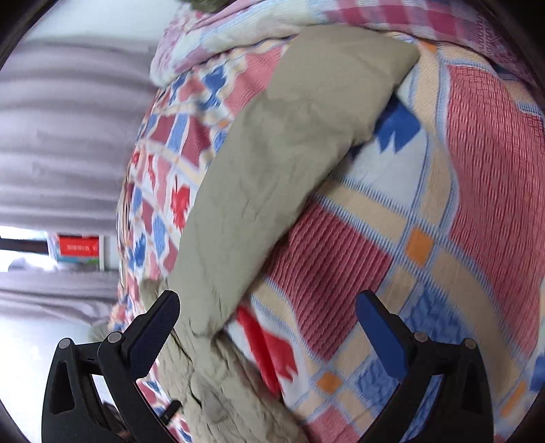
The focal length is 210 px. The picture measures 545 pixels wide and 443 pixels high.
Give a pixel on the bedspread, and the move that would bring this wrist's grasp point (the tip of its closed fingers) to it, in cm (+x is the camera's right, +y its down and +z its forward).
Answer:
(442, 222), offset (10.3, -4.3, -3.7)

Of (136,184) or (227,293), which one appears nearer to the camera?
(227,293)

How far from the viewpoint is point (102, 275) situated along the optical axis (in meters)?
1.103

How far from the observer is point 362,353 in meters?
0.121

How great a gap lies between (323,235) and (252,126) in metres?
0.127

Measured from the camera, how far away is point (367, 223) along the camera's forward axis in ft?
0.426

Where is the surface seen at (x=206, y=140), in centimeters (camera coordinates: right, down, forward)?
(-9.4, -14.4, 29.3)

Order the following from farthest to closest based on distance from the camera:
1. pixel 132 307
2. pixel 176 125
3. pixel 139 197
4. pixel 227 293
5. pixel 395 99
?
pixel 132 307 → pixel 139 197 → pixel 176 125 → pixel 227 293 → pixel 395 99

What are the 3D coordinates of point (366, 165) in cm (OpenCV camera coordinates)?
(7.1, -4.9, 13.3)

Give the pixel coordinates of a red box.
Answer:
(80, 245)

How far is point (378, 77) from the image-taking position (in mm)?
102

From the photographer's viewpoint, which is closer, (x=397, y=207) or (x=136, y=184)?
(x=397, y=207)

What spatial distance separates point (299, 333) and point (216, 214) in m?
0.146

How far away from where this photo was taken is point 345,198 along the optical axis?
142mm

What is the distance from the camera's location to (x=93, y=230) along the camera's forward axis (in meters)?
0.859

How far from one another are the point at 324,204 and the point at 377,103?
88mm

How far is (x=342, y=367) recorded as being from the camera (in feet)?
0.429

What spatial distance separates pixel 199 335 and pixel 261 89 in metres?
0.356

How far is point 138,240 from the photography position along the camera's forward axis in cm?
66.2
